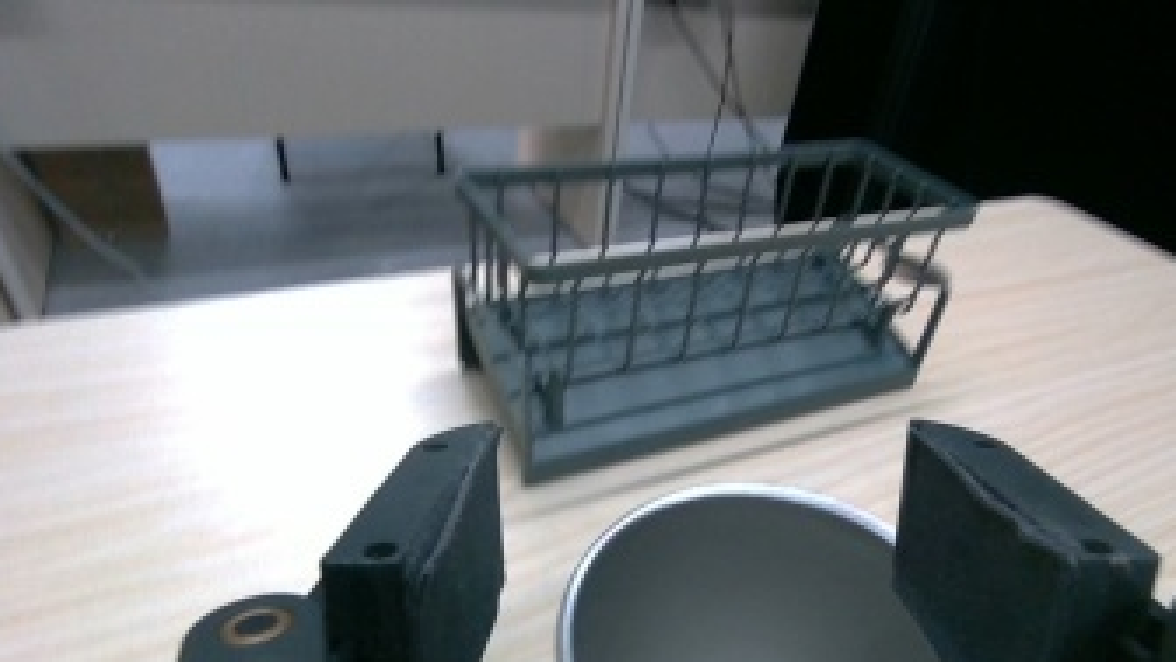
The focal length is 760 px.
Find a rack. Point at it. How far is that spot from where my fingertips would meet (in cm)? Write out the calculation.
Where the fingertips would meet: pixel (708, 471), depth ≈ 11.4 cm
Rack: pixel (799, 239), depth ≈ 31.7 cm
Ahead = object depth - fingertip depth = 31.7 - 11.4 = 20.3 cm
Right of the fingertips ≈ 5.5 cm
Down from the fingertips ≈ -8.3 cm
Total distance = √(ahead² + right² + down²) = √(20.3² + 5.5² + (-8.3)²) = 22.6 cm
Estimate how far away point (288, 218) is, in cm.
186.5
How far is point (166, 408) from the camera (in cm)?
33.5
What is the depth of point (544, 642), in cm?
26.5
